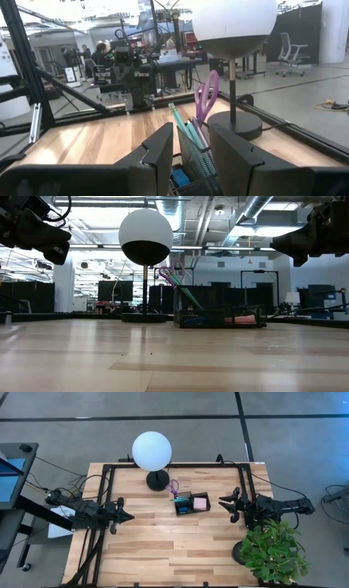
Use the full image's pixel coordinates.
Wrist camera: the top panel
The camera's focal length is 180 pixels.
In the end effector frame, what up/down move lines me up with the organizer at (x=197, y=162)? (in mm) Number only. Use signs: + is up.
-145
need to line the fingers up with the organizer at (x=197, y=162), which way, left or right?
right
